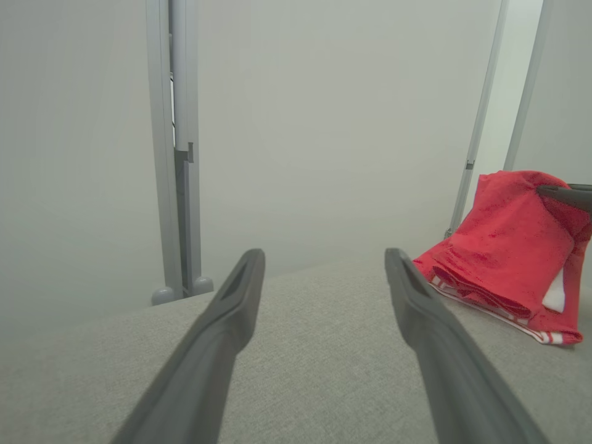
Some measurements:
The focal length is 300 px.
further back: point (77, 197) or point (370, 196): point (370, 196)
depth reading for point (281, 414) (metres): 0.180
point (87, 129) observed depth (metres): 0.460
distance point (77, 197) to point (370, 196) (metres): 0.630
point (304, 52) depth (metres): 0.613
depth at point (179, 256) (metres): 0.595
